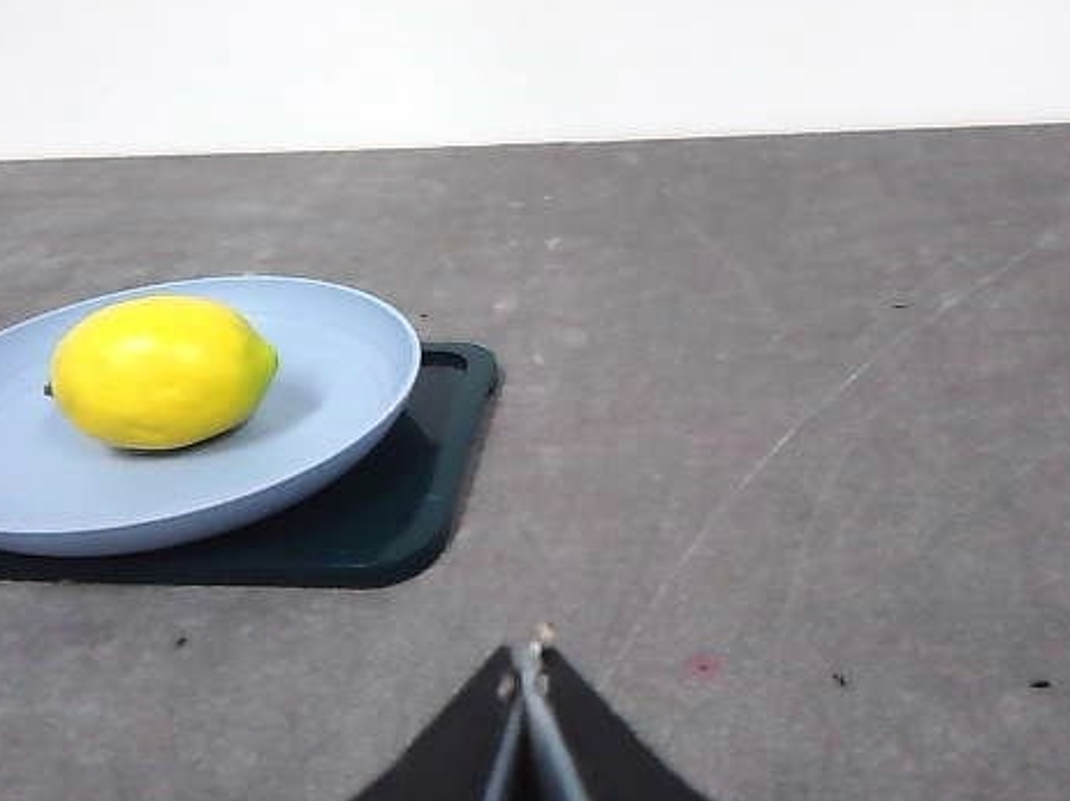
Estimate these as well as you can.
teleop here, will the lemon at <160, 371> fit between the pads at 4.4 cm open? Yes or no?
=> no
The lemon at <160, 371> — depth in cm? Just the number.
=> 37.1
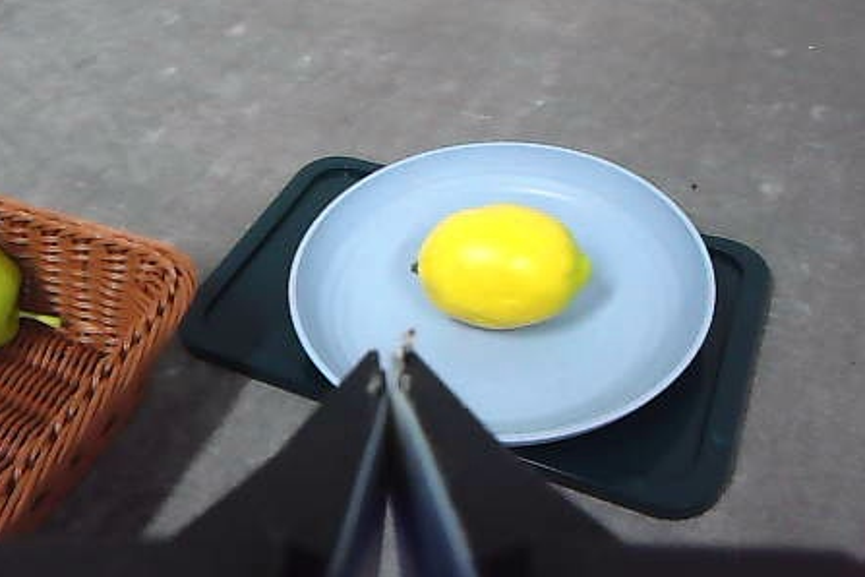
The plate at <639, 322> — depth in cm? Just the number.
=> 41.1
